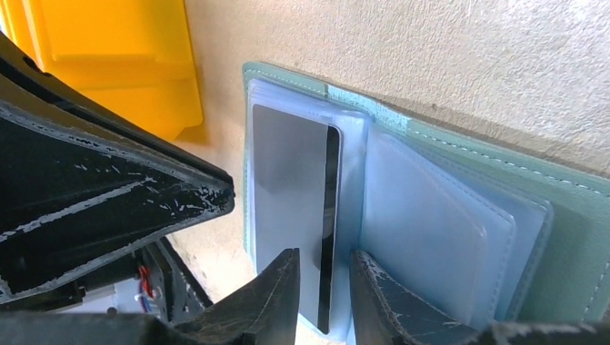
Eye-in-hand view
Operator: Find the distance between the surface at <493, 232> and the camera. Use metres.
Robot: Roughly 0.098m
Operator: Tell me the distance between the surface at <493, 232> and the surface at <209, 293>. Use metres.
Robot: Roughly 0.267m
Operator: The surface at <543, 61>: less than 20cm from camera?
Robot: Yes
